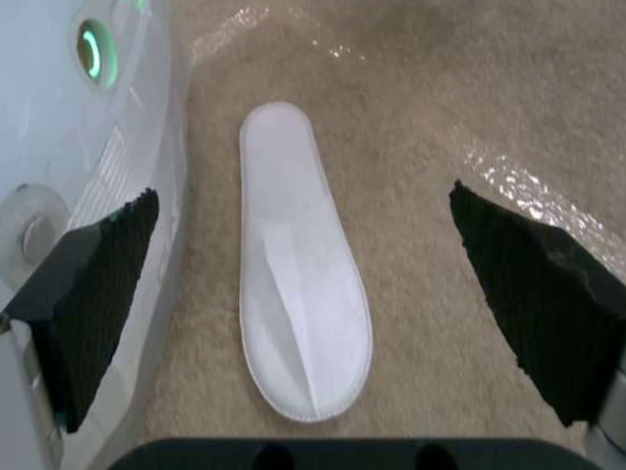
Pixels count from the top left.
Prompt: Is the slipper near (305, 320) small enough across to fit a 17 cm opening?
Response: Yes.

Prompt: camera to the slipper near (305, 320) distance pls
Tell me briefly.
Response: 29.9 cm, roughly.

